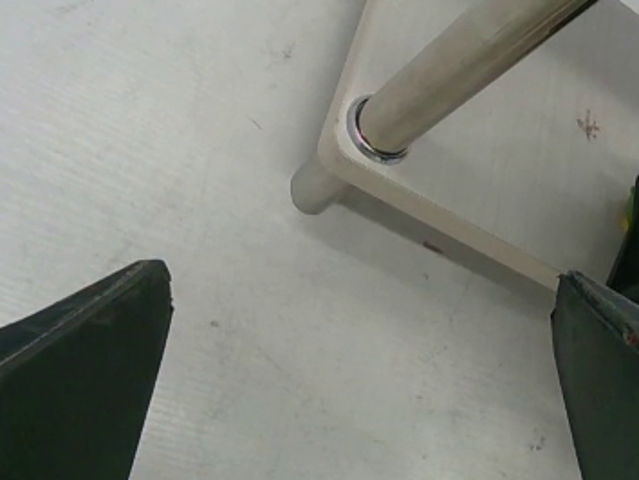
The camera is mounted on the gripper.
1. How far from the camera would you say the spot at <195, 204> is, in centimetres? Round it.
About 32 centimetres
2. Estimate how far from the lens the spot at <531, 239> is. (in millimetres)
About 311 millimetres
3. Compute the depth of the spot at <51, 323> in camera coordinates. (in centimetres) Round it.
About 11 centimetres
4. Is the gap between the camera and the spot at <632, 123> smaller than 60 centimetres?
Yes
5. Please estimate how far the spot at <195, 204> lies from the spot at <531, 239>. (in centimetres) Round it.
About 15 centimetres
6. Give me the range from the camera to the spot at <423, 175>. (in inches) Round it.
About 12 inches
